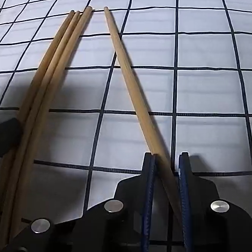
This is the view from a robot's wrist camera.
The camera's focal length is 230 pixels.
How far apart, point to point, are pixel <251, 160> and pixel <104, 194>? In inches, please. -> 3.4 inches
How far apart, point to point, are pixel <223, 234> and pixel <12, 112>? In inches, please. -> 6.5 inches
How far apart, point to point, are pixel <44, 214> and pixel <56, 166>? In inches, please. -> 1.2 inches
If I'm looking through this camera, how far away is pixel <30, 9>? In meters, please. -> 0.245 meters
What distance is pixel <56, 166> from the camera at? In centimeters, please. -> 14.1 centimeters
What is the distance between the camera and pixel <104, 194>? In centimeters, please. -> 12.8 centimeters
